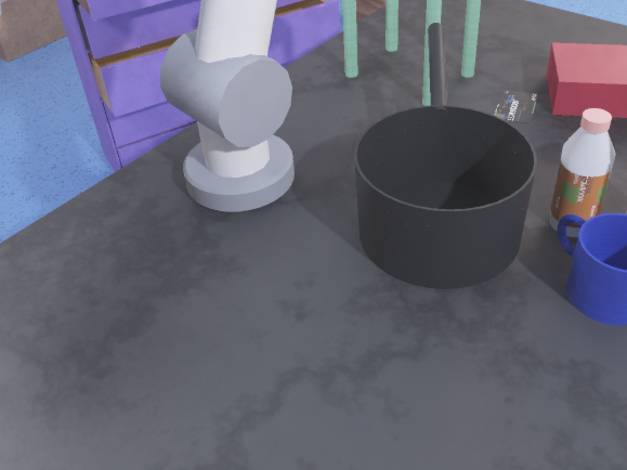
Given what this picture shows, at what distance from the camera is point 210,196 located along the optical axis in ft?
2.888

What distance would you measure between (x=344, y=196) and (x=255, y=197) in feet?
0.380

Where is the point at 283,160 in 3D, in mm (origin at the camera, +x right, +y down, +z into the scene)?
(-39, -96, 910)

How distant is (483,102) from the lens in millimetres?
1051

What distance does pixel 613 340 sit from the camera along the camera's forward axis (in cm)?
70.4

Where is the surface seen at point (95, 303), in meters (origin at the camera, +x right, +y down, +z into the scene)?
(-0.239, 0.075, 0.791)

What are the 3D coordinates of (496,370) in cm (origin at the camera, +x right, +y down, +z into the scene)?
(18.0, 13.4, 68.7)

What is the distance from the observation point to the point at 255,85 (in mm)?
799

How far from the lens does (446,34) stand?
122.5 cm

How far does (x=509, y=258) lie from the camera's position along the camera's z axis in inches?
30.71

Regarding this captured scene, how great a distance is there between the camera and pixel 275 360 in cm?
71.6

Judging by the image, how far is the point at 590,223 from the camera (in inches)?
28.70

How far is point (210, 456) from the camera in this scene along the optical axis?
0.642 m
